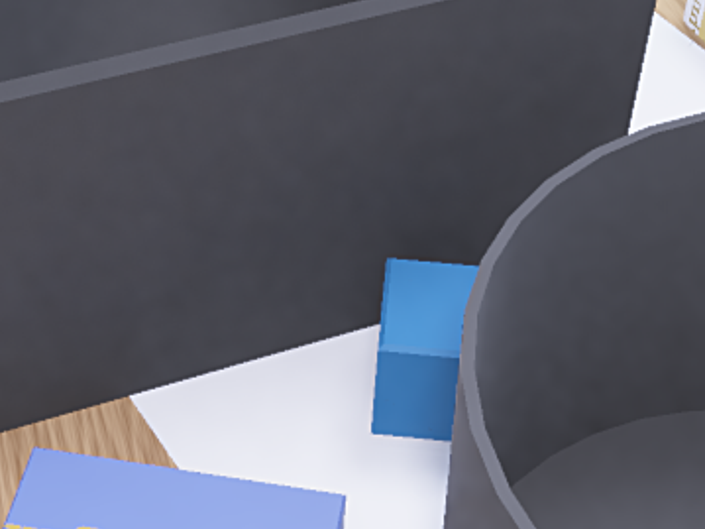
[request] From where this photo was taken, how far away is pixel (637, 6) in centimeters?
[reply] 47.3 centimeters
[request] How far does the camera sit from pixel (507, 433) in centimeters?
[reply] 44.1 centimeters
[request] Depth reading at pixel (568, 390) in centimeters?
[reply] 45.8 centimeters
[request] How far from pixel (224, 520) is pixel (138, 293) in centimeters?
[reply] 7.7 centimeters
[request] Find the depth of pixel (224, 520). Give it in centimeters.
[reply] 42.2 centimeters
